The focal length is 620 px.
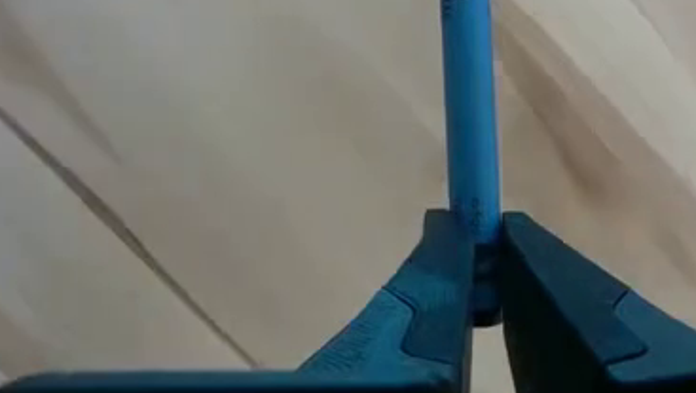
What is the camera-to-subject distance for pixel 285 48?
18.7 centimetres

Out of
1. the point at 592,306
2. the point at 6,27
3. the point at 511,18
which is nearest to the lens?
the point at 592,306

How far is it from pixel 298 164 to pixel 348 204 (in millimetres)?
19

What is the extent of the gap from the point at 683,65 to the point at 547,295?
178 mm

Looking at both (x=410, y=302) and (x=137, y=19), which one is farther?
(x=137, y=19)

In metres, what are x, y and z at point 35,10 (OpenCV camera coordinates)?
(-0.084, -0.051, 0.177)

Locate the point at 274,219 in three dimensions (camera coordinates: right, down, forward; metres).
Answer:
(-0.021, 0.006, 0.189)

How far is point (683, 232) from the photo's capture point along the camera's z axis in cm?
21.2

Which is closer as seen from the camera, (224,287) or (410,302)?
(410,302)

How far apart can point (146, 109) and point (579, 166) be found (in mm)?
138

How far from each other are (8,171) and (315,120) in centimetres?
8.2

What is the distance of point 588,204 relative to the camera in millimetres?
205

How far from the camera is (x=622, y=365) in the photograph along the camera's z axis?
57mm

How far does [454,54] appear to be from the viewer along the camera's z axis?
9.6cm

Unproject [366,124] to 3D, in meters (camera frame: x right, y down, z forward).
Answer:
(0.006, -0.022, 0.192)

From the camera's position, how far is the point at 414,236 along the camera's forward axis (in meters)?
0.196

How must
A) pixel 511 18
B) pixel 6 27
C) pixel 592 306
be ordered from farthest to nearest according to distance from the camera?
pixel 511 18 → pixel 6 27 → pixel 592 306

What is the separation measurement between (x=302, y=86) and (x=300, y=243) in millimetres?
47

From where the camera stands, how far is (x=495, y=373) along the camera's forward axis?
202 mm

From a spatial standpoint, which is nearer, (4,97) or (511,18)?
(4,97)

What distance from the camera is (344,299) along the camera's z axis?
19.3 centimetres

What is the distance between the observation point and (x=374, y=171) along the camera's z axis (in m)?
0.193
